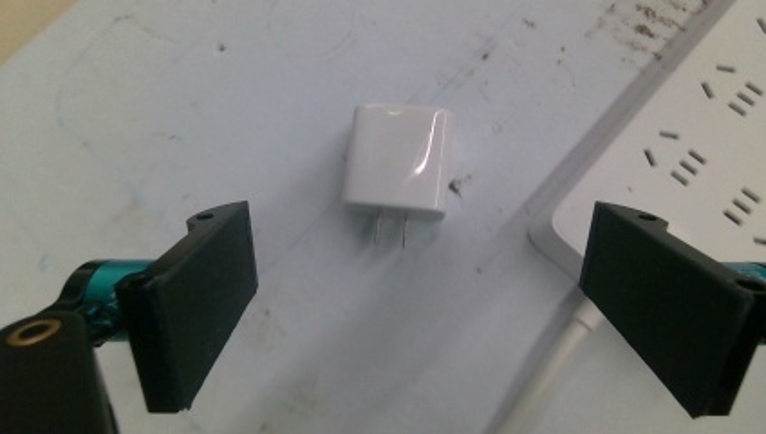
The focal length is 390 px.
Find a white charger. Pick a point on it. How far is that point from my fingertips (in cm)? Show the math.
Where the fingertips would meet: pixel (416, 243), depth ≈ 11.4 cm
White charger: pixel (398, 163), depth ≈ 16.8 cm
Ahead = object depth - fingertip depth = 16.8 - 11.4 = 5.4 cm
Right of the fingertips ≈ -0.3 cm
Down from the fingertips ≈ -3.0 cm
Distance = √(ahead² + right² + down²) = √(5.4² + (-0.3)² + (-3.0)²) = 6.2 cm
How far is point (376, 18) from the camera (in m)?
0.222
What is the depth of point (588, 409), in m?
0.170
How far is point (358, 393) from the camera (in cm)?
17.7
